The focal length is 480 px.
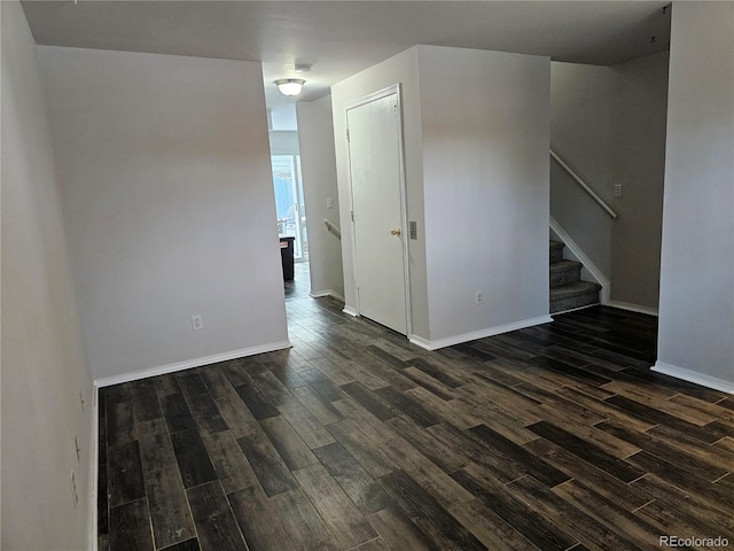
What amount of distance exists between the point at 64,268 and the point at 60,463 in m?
1.54

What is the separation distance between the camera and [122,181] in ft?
11.4

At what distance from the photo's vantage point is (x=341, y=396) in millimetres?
3244

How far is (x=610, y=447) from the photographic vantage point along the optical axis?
2.44 meters

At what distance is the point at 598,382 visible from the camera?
320 centimetres

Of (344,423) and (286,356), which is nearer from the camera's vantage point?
(344,423)

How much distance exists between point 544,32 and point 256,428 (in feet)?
10.9

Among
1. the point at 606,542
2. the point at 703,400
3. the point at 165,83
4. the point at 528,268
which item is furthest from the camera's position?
the point at 528,268

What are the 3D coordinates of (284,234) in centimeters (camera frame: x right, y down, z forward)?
(-168, -83, 988)

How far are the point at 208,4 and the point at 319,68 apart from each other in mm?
1620

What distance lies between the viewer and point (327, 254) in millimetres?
6141

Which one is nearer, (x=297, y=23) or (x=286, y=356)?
(x=297, y=23)

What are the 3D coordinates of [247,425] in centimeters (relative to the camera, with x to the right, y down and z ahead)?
(-72, 90, 291)

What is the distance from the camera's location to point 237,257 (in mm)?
3961

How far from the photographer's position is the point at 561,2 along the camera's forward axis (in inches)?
113

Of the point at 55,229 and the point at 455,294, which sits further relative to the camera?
the point at 455,294

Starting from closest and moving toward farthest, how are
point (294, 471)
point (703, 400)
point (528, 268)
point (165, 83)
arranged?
point (294, 471) → point (703, 400) → point (165, 83) → point (528, 268)

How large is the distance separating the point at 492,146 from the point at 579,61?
135 centimetres

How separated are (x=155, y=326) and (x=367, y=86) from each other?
2.72 m

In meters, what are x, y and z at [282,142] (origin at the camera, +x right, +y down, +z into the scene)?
(-1.64, -2.58, 9.38)

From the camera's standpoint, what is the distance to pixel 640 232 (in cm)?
470

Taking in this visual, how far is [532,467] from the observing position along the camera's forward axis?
2309 mm

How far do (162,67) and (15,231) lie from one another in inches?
99.1
